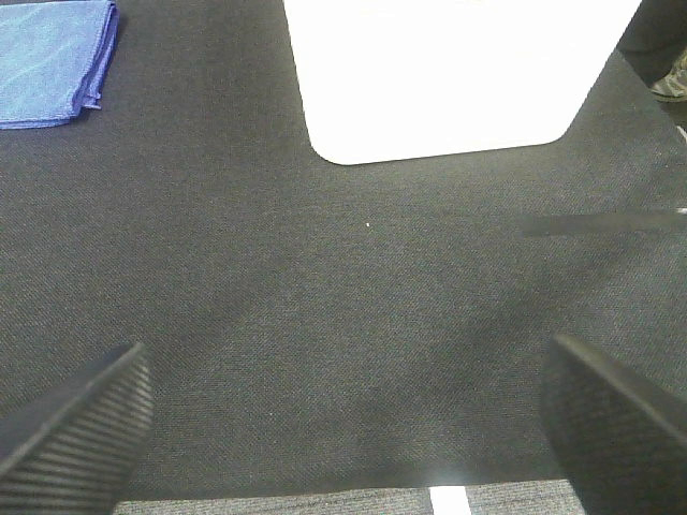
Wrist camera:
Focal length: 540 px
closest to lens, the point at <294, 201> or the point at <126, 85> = point at <294, 201>
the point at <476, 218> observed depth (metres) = 0.419
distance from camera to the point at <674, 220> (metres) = 0.418
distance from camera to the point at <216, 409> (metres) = 0.336
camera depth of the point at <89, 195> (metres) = 0.429
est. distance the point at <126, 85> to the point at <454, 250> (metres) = 0.337
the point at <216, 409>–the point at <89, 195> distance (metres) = 0.208
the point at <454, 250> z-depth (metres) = 0.402
